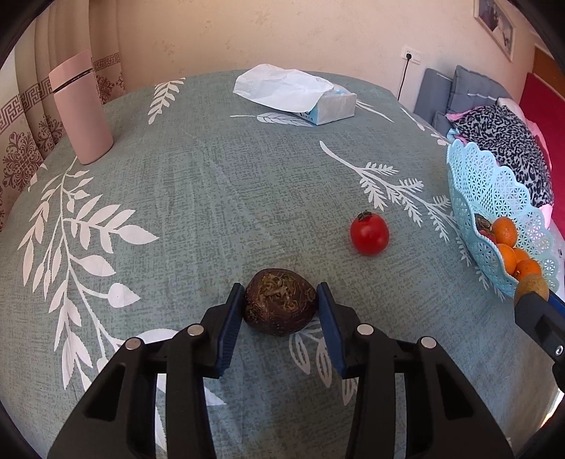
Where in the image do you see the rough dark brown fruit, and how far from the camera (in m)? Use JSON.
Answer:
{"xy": [280, 305], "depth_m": 0.103}

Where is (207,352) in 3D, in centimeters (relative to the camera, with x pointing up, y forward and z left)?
(-4.4, 6.8, 2.7)

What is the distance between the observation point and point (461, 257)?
0.499 feet

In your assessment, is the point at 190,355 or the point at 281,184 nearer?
the point at 190,355

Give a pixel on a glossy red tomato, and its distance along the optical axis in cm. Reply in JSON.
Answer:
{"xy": [369, 234], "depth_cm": 13.7}

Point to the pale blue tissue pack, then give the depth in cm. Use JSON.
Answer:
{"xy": [334, 106], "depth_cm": 25.1}

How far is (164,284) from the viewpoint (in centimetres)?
12.5

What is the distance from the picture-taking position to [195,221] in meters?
0.157

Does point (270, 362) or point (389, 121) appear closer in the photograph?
point (270, 362)

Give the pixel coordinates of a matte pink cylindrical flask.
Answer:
[82,108]

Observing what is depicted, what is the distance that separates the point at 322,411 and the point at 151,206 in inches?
7.68

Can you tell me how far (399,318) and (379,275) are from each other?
3.4cm

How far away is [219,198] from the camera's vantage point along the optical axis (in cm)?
17.3

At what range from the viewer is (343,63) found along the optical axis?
32.91 inches

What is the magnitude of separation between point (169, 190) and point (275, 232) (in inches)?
4.12

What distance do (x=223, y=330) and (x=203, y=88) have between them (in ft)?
1.298

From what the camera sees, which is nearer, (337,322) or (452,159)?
(337,322)

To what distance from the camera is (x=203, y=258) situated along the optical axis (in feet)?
0.459

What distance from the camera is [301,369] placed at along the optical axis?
0.103 metres

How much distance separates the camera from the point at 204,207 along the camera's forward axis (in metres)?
0.166

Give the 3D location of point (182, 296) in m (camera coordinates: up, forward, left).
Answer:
(-0.040, 0.122, 0.061)
